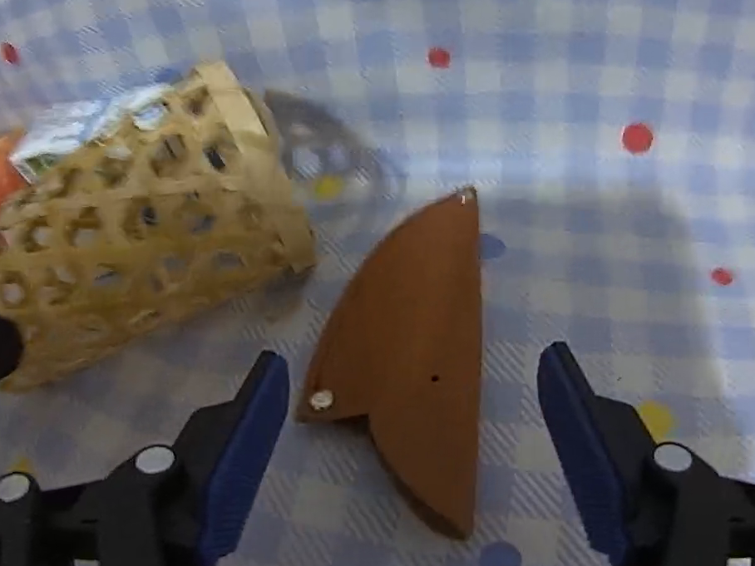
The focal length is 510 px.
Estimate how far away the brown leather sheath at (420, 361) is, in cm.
15.9
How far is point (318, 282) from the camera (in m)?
0.20
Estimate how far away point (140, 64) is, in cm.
21.3
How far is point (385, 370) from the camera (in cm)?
14.9
